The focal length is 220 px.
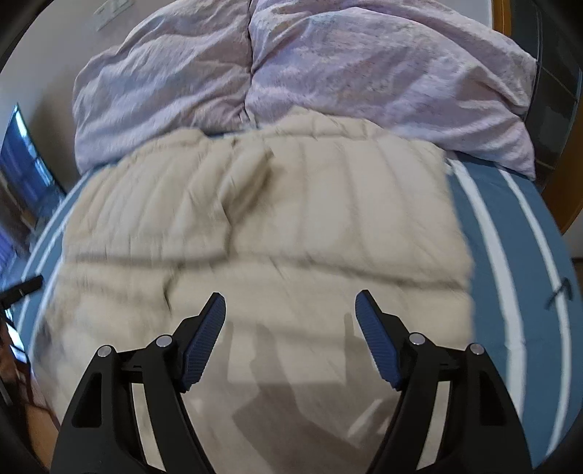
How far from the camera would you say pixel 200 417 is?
0.111m

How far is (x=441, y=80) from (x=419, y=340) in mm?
343

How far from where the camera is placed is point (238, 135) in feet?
1.092

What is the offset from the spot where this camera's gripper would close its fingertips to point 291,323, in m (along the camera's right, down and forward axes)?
(-0.001, 0.024, 0.020)

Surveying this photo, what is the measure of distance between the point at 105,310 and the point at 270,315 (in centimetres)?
17.6

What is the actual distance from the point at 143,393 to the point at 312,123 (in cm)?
37.9

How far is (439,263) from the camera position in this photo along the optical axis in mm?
145

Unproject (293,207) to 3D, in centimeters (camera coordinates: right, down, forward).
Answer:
(0.2, -2.8, 21.1)

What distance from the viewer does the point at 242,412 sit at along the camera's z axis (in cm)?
11.4

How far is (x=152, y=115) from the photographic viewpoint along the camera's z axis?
377 mm

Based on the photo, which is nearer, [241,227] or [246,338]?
[246,338]

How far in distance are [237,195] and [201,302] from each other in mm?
102

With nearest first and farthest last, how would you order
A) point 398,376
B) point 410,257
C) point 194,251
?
point 398,376 → point 410,257 → point 194,251

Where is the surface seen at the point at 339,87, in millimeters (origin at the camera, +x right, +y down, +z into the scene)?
(75, -229, 285)

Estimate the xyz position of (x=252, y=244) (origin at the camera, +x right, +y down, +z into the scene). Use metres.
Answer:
(-0.034, 0.006, 0.198)

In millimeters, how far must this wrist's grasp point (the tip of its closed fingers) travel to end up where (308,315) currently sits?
31

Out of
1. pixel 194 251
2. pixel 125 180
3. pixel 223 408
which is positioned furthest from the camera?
pixel 125 180

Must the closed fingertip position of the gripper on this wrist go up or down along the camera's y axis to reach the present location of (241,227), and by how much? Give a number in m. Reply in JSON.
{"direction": "up", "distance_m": 0.046}

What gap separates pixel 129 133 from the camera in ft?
1.300

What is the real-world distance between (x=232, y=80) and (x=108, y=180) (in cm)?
28.6

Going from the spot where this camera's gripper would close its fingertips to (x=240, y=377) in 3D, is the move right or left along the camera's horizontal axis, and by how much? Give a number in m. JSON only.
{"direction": "left", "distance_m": 0.035}

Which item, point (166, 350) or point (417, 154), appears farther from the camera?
point (417, 154)

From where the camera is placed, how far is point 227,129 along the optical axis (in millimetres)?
384

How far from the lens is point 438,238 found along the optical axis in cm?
15.1

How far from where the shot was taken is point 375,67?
0.241 meters

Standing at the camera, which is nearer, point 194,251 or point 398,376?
point 398,376

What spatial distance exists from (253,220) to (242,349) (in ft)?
0.395
